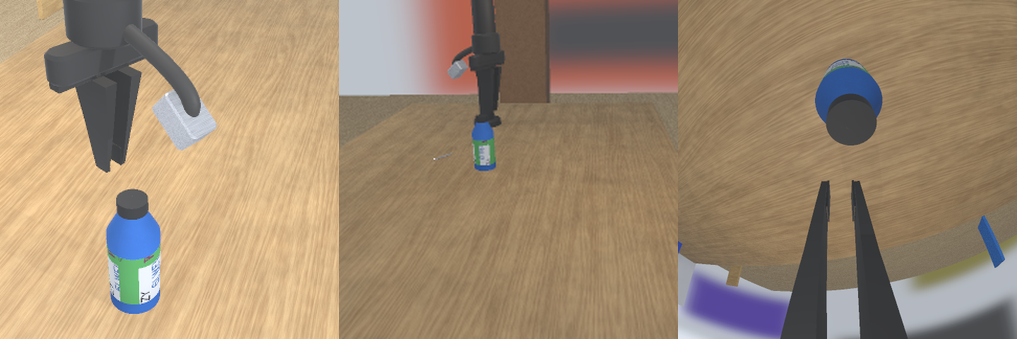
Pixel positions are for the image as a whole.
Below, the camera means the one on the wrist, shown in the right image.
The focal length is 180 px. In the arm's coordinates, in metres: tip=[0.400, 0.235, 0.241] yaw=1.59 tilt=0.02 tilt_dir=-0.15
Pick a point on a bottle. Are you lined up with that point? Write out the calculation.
Bottle: at (849, 109)
Going straight down, the gripper lands at: (840, 106)
Offset right in the image ≈ 0.005 m
Offset up in the image ≈ 0.046 m
Image right, in the arm's axes = (cos(yaw), sin(yaw)) = (cos(1.59), sin(1.59)) = (-0.019, 1.000)
Image up, in the arm's axes = (-sin(yaw), cos(yaw)) = (-1.000, -0.019)
Move = offset right · image right + offset up · image up = 0.005 · (-0.019, 1.000) + 0.046 · (-1.000, -0.019) = (-0.046, 0.004) m
Target = tip + move = (0.400, 0.235) + (-0.046, 0.004) = (0.354, 0.239) m
Length of the move = √((-0.046)² + 0.004²) = 0.046 m
Lined up (within 0.02 m)? 0.046 ≥ 0.02, so no
